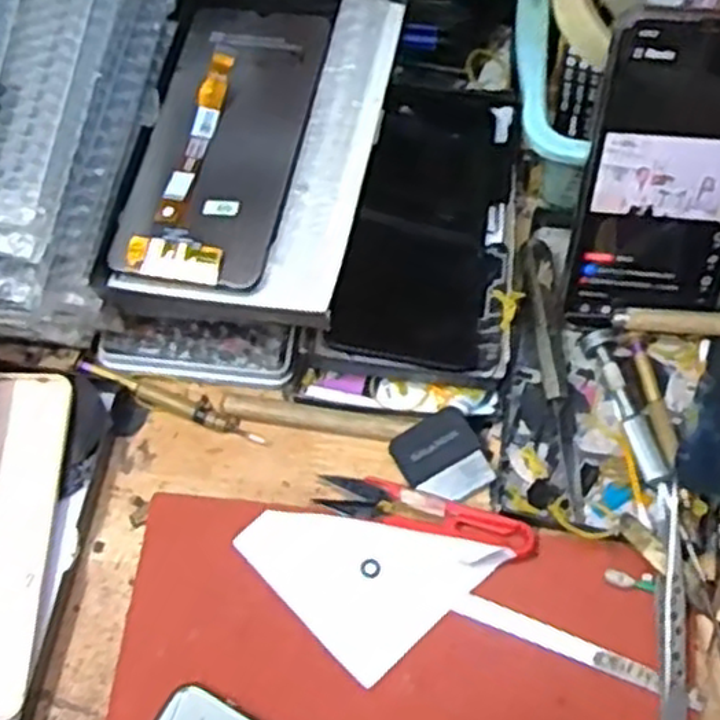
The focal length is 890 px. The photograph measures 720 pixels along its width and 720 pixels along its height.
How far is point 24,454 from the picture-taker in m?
0.412

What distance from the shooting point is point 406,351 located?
0.438 m

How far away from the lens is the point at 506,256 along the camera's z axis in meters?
0.452

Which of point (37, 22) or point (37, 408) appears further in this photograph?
point (37, 408)

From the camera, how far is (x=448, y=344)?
17.35 inches

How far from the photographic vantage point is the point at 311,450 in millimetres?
428

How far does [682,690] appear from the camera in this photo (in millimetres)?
367

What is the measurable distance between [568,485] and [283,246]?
172mm

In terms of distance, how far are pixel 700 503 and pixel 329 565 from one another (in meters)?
0.171

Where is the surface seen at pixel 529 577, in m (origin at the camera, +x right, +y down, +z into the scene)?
(0.079, 0.101, 0.410)

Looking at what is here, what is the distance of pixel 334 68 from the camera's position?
1.418ft

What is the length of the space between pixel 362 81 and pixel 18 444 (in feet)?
0.781

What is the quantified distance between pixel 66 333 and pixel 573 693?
28.0cm

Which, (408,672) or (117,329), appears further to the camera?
(117,329)

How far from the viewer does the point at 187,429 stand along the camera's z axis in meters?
0.433

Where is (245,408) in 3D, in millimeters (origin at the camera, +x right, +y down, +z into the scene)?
(-56, 24, 432)

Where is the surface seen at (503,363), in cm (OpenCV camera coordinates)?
(6.9, 0.2, 43.0)

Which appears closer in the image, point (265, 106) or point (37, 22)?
point (37, 22)

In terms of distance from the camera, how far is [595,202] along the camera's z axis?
420 mm

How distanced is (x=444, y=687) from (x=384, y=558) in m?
0.062

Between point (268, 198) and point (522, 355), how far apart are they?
149mm
